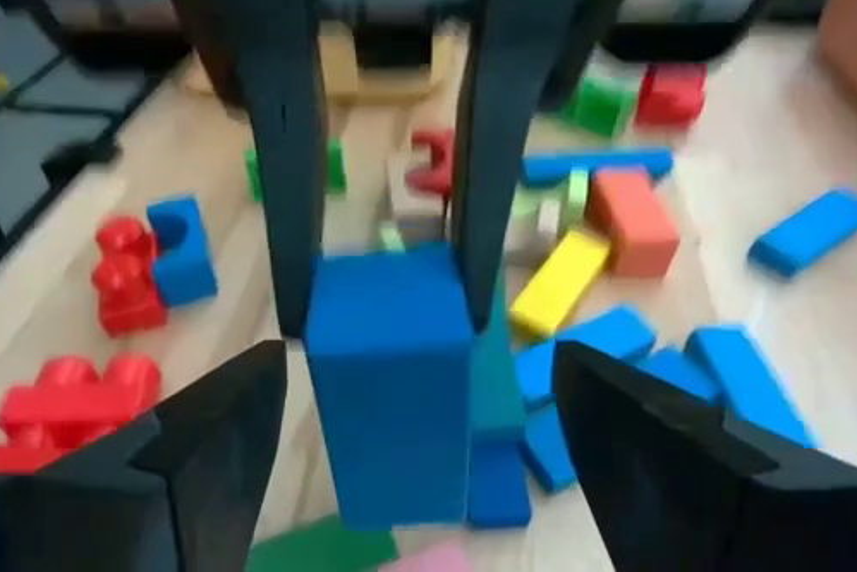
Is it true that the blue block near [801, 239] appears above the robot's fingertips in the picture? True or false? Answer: True.
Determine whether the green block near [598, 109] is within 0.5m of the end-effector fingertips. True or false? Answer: true
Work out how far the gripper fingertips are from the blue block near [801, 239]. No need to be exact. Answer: The blue block near [801, 239] is 30cm away.
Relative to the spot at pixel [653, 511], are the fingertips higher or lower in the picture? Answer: The fingertips are higher in the picture.
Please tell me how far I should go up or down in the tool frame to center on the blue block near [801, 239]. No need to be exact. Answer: Shift 4cm down.
